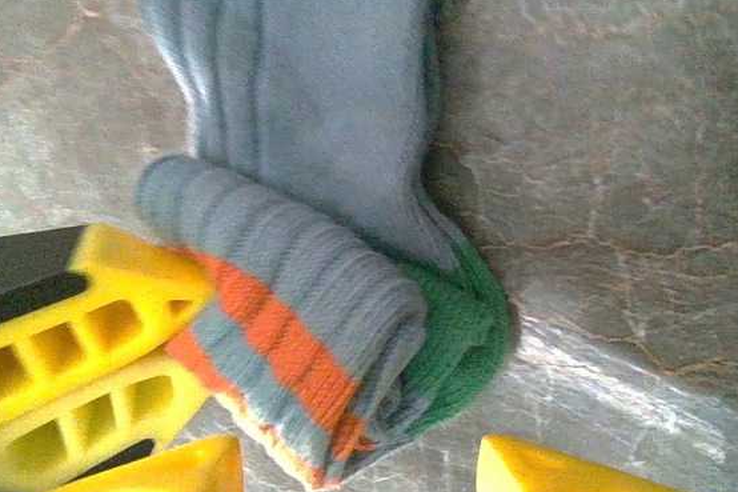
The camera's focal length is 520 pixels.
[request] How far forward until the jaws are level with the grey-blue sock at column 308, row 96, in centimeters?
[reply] It's 6.8 centimeters.
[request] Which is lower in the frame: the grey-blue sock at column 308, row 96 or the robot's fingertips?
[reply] In the frame, the robot's fingertips appear lower than the grey-blue sock at column 308, row 96.
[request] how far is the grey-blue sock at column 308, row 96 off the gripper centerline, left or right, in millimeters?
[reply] It's 13 millimeters to the left.
